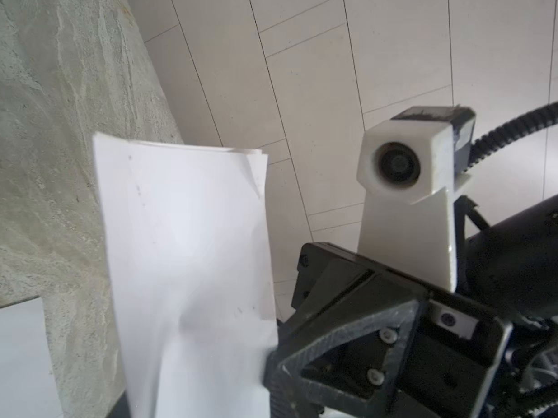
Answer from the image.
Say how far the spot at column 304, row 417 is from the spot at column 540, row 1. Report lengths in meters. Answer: 0.625
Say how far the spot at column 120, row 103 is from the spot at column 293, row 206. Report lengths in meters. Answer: 0.397
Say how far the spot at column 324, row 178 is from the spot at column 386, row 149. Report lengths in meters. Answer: 0.475
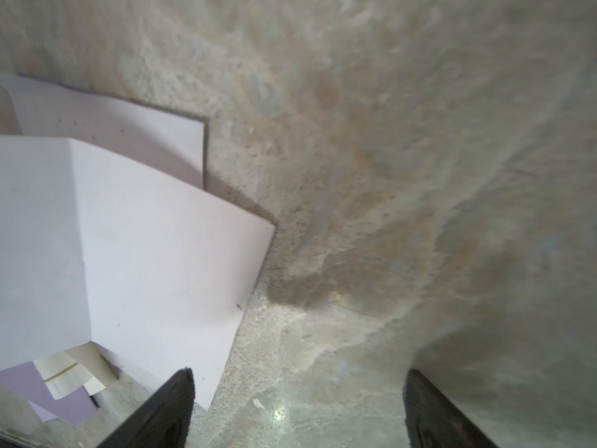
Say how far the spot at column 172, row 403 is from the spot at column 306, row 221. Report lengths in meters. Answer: 0.070
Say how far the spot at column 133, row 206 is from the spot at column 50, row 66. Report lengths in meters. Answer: 0.075
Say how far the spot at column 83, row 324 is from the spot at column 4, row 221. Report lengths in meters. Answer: 0.072
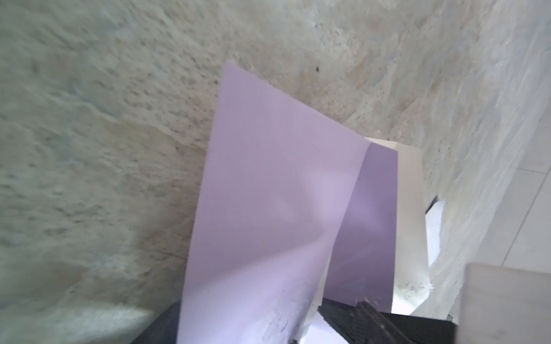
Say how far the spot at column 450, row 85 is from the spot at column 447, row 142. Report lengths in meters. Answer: 0.057
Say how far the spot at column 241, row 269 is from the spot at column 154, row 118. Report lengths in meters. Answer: 0.070
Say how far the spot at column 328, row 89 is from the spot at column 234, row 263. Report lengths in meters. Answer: 0.092
